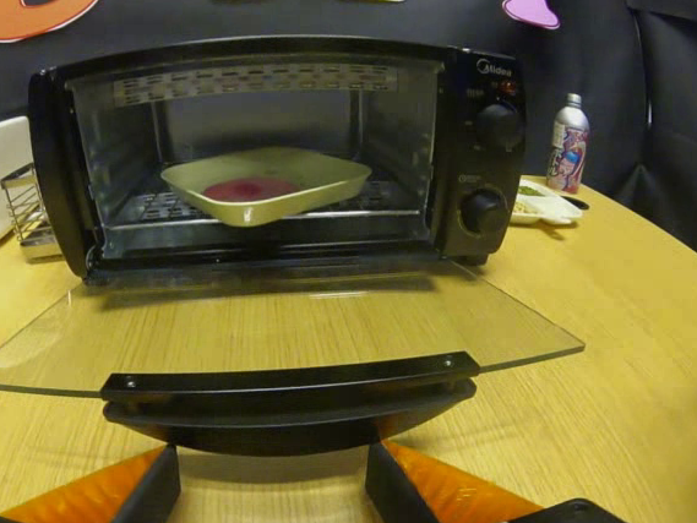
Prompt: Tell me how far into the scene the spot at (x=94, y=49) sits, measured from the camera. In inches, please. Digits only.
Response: 17.0

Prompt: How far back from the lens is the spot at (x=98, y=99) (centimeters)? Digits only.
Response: 20.5

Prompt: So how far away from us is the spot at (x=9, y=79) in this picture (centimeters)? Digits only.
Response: 39.2

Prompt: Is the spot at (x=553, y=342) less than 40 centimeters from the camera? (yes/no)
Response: yes

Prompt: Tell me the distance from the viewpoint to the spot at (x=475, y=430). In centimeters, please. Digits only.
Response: 17.0

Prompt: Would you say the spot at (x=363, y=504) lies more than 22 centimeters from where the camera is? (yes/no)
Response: no

